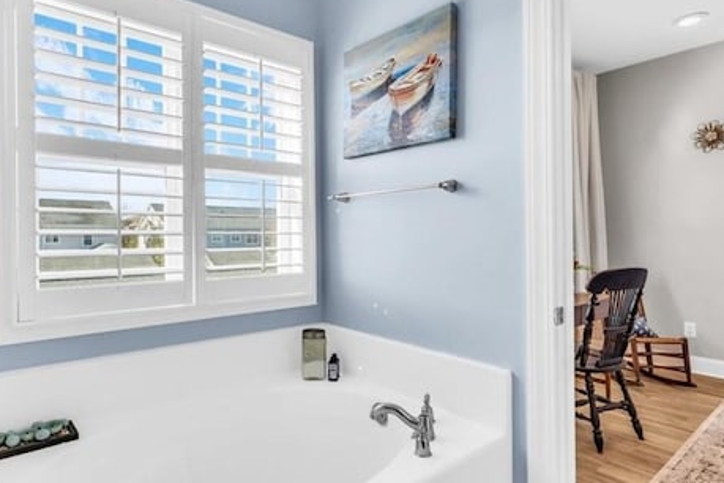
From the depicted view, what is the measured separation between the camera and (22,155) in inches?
53.5

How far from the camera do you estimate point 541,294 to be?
4.74ft

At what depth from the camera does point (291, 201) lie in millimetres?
2118

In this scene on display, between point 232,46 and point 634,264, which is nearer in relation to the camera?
point 232,46

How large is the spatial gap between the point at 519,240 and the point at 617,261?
10.8 feet

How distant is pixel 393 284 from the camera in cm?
191

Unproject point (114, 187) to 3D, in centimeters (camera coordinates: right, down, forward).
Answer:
(-89, -19, 154)

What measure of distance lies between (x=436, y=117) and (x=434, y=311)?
725mm

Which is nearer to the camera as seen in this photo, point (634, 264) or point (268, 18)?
point (268, 18)

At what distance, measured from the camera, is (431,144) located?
175 cm

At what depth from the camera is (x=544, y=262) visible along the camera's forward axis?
1.44m

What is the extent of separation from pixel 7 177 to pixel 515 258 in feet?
5.38

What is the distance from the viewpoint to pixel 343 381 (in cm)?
199

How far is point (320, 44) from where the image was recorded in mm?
2208

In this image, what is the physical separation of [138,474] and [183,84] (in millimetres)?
1412

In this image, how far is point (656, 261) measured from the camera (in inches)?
160

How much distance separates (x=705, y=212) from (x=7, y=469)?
4.59m

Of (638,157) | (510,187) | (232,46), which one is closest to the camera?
(510,187)

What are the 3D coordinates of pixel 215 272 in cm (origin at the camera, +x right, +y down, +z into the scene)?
(-61, 13, 183)

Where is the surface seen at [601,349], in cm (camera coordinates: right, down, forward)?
(143, 65, 289)

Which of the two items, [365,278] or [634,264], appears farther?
[634,264]

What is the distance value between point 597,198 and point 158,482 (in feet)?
13.3

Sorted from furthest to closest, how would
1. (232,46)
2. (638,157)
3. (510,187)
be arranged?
(638,157) → (232,46) → (510,187)
